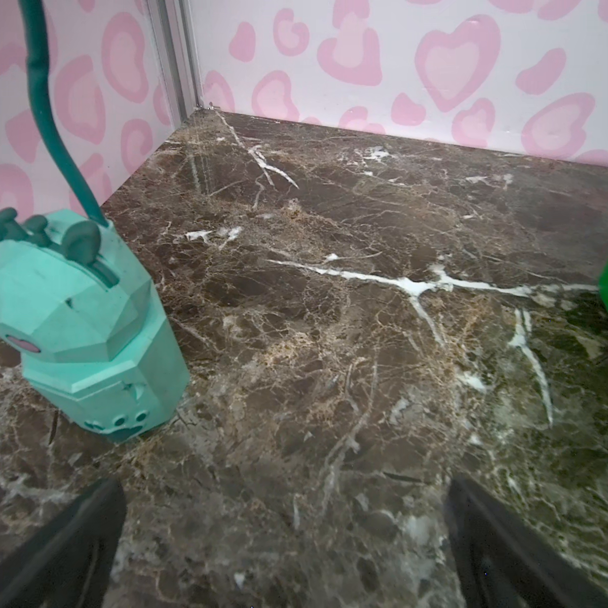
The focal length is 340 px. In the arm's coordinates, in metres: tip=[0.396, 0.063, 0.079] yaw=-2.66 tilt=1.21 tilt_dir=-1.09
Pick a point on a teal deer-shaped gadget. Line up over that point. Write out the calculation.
Teal deer-shaped gadget: pixel (82, 337)
Where the gripper would land: (287, 543)
Error right in the picture ≈ -0.069 m
Error up in the picture ≈ 0.044 m
Picture right, in the arm's axes = (cos(yaw), sin(yaw)) = (cos(-2.66), sin(-2.66)) = (-0.886, -0.463)
Picture up, in the arm's axes = (-sin(yaw), cos(yaw)) = (0.463, -0.886)
Move = error right × picture right + error up × picture up = -0.069 × (-0.886, -0.463) + 0.044 × (0.463, -0.886) = (0.082, -0.007) m
Target = tip + move = (0.396, 0.063) + (0.082, -0.007) = (0.478, 0.056) m
Length of the move = √(0.082² + (-0.007)²) = 0.082 m
Already lined up (within 0.02 m)? 0.082 ≥ 0.02, so no
